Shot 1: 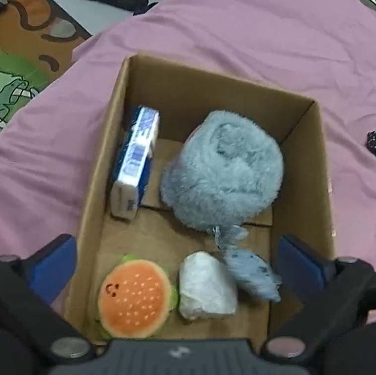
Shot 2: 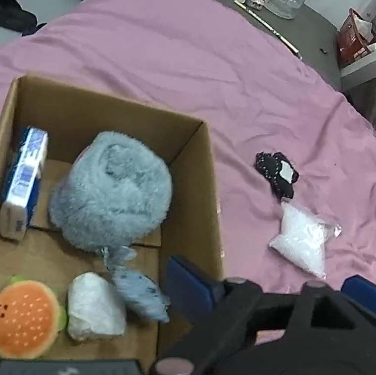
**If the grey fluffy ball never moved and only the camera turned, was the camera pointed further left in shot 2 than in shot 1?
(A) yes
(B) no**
(B)

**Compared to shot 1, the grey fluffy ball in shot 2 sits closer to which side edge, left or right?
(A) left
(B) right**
(A)

